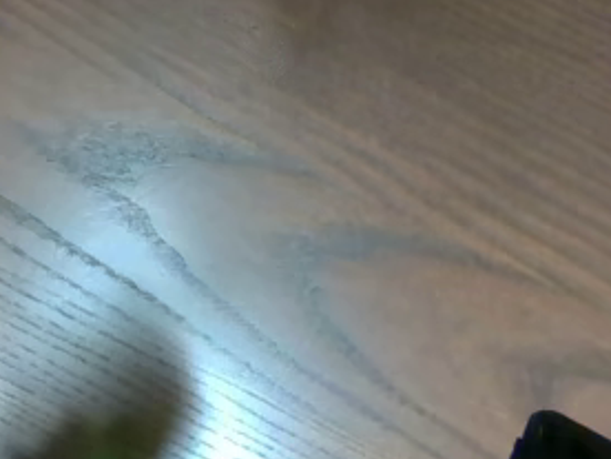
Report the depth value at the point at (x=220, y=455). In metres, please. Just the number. 0.332
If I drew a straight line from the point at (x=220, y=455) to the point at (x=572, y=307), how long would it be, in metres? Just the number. 0.164
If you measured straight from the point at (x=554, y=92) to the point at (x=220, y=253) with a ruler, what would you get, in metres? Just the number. 0.148
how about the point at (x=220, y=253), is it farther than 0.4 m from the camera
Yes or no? No
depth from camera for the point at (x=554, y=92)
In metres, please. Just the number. 0.305
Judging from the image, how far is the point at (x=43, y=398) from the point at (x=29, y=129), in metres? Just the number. 0.125
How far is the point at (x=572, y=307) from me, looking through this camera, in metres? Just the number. 0.325
